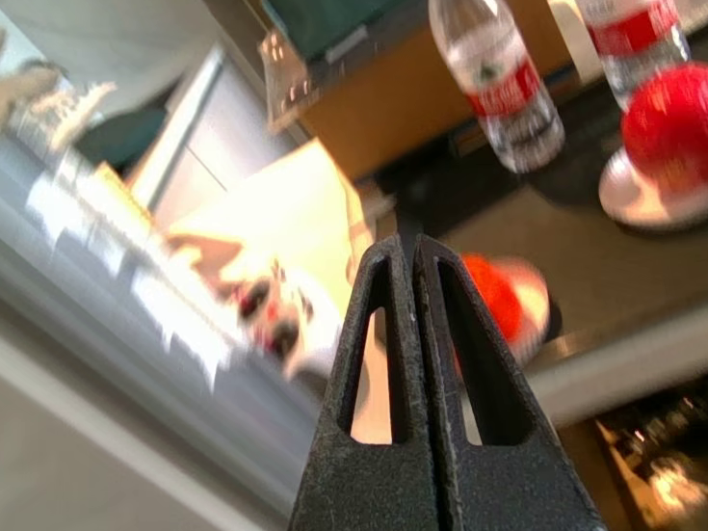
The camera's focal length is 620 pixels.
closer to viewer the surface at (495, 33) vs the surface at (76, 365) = surface at (76, 365)
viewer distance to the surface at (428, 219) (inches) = 23.9
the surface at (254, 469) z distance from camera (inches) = 13.8
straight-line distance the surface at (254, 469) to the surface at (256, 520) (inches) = 1.3
